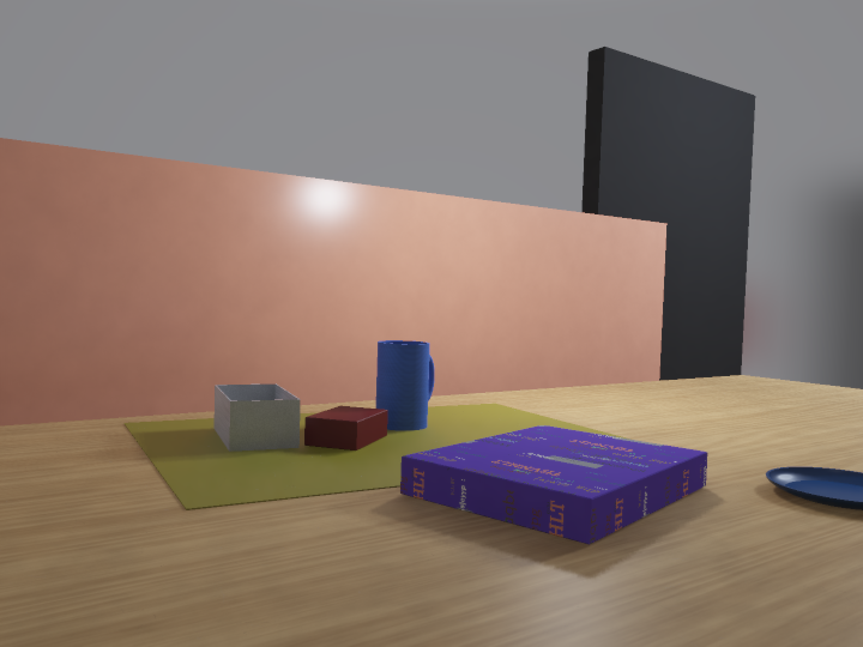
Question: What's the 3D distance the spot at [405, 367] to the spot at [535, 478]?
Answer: about 14.7 inches

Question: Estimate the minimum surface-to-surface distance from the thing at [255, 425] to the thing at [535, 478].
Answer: about 7.8 inches

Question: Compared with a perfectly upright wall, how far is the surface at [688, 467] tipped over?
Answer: about 1°

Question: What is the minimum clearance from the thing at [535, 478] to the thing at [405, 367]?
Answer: about 7.2 inches

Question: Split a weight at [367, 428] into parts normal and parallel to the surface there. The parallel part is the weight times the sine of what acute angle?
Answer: about 90°

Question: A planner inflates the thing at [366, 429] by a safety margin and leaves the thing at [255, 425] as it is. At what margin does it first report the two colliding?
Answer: about 0.3 inches

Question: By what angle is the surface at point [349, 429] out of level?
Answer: about 90°

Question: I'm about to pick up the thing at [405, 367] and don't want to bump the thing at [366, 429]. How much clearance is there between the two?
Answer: about 1.5 inches

